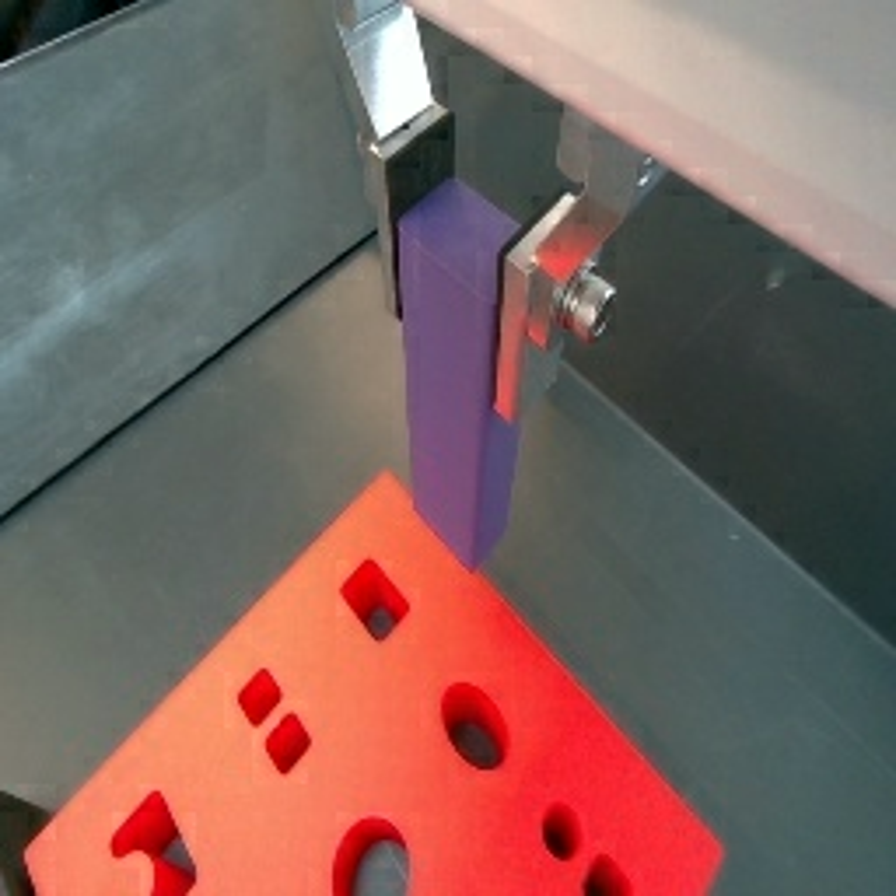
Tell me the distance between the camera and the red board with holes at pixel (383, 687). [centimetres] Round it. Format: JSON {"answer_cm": 28}
